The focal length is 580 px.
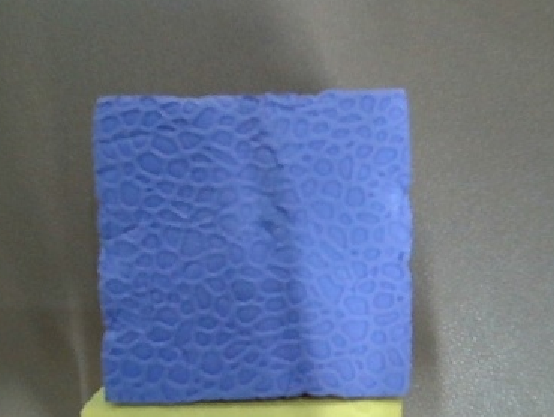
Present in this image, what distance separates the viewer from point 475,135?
165 mm

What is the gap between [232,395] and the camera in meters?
0.110

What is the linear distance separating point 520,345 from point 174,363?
0.106 metres

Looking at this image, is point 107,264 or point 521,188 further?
point 521,188

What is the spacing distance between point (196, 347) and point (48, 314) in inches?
3.09

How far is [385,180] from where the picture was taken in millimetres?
107

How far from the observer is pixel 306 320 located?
0.109 m

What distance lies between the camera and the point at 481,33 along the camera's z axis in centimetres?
16.5

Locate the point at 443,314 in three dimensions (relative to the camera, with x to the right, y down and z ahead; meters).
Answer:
(0.049, 0.031, 0.166)

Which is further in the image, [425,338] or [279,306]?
[425,338]

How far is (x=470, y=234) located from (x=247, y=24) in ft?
0.288

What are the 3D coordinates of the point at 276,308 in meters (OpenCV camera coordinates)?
(0.000, 0.019, 0.110)

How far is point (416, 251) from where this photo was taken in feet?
0.546

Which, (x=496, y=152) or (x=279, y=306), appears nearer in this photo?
(x=279, y=306)

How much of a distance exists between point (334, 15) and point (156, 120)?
78mm

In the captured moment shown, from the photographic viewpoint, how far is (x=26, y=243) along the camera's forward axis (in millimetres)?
170

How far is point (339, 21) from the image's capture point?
0.167m

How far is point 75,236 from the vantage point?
170 mm

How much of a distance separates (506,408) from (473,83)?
0.095 meters

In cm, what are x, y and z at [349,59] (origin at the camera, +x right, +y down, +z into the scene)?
(2.1, -4.2, 16.7)

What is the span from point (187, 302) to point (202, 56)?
8.4cm
